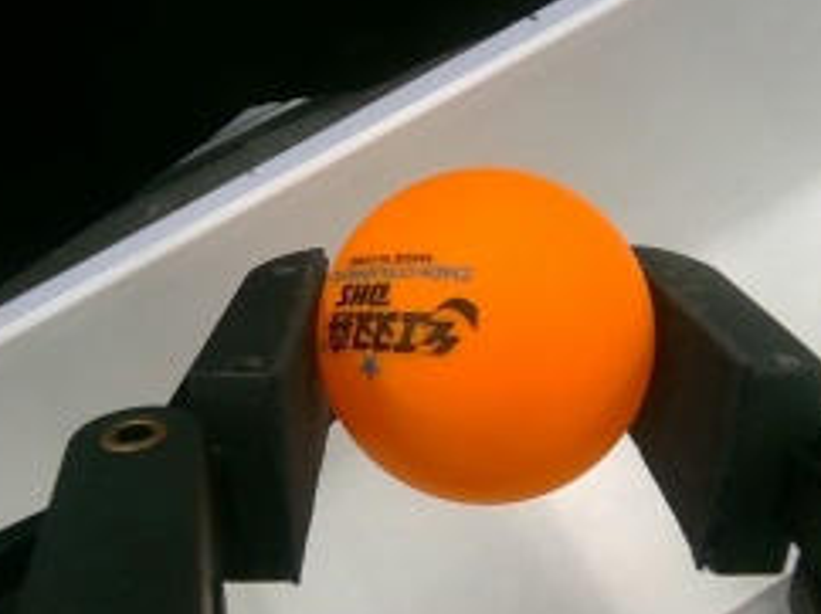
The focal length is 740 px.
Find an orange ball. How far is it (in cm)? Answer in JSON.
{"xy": [486, 310], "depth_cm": 8.0}
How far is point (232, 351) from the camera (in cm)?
7.8
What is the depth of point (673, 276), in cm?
9.4
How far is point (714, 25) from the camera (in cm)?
14.9
